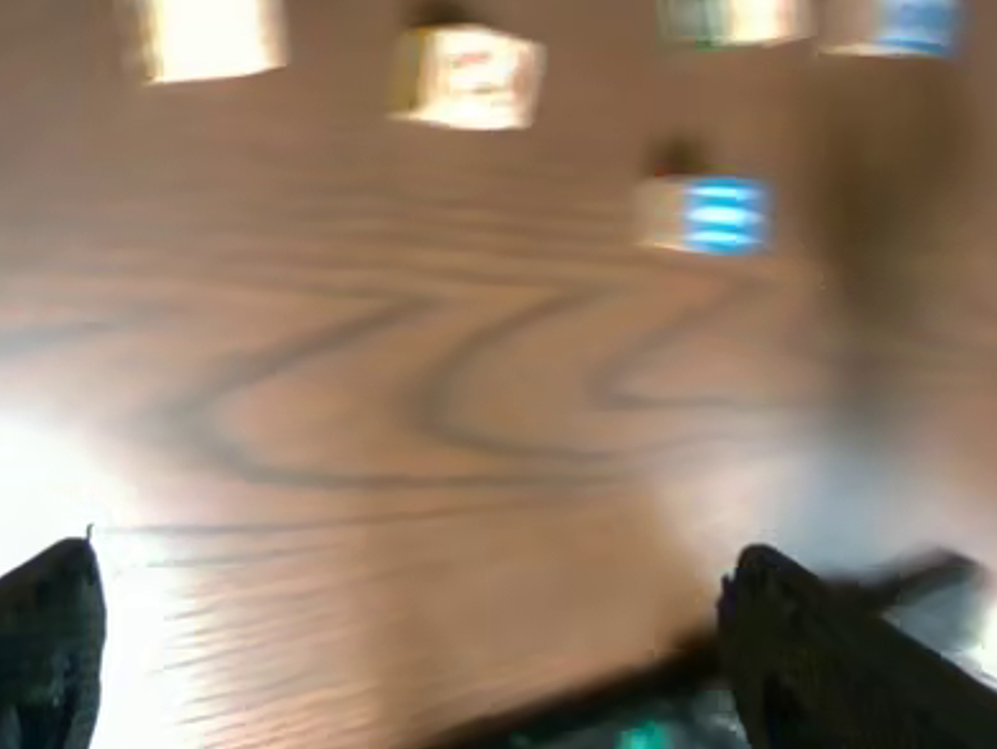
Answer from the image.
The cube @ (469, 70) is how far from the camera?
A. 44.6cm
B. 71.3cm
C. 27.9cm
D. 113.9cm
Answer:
C
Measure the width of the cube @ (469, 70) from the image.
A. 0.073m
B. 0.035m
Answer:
B
